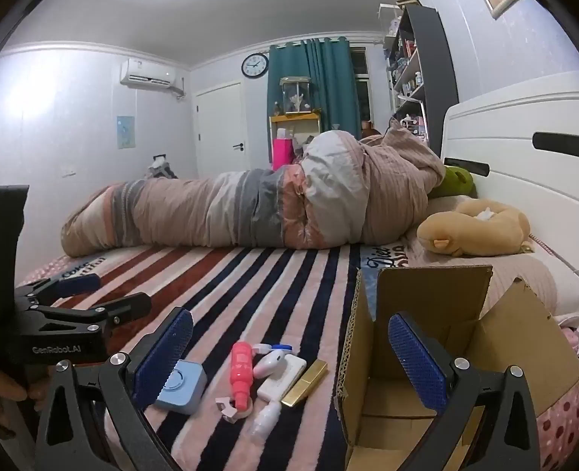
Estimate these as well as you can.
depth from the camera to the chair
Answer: No chair in this image.
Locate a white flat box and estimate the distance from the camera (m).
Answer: 283,376, 0.272 meters
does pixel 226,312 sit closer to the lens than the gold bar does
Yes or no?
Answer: No.
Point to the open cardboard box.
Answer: 434,302
